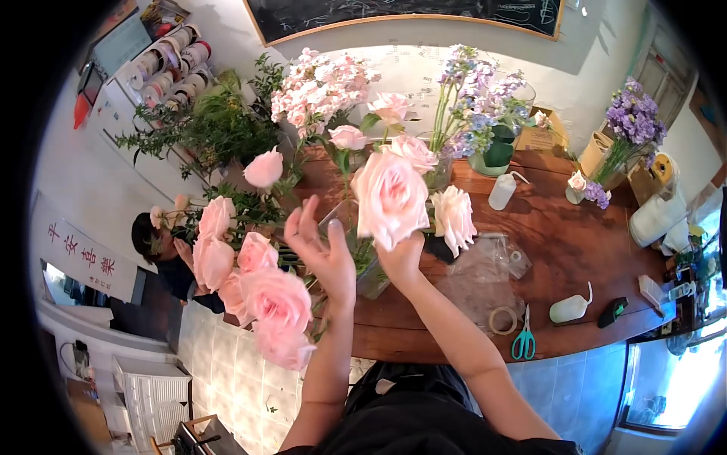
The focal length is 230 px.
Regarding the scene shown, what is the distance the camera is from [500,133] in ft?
2.182

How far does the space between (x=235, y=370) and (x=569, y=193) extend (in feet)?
8.280

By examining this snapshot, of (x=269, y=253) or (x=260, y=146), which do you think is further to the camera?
(x=260, y=146)

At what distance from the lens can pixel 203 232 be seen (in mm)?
275

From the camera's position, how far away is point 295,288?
0.200 m

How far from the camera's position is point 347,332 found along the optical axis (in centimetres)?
32.4

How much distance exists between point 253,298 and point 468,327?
31.0 cm

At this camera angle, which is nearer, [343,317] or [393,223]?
[393,223]

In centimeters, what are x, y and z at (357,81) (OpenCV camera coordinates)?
(-8.3, -49.0, 60.1)

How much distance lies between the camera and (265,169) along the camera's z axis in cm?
28.3

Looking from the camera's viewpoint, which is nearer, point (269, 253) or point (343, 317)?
point (269, 253)

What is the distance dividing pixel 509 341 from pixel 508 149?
66.5 cm

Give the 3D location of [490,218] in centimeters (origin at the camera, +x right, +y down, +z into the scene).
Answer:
(37.3, -7.5, 76.2)

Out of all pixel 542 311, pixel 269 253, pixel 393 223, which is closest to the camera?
pixel 393 223

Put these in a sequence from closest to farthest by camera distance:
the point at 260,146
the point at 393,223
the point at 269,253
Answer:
the point at 393,223, the point at 269,253, the point at 260,146

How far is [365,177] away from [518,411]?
355 millimetres

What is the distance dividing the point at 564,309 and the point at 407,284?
1.736ft

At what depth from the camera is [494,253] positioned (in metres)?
0.699

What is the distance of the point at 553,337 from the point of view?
54.4 centimetres

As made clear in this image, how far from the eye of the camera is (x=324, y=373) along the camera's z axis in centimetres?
32.2

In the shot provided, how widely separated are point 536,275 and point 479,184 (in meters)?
0.418

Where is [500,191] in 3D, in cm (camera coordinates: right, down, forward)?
(38.9, -16.1, 70.0)

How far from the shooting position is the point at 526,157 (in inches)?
33.55
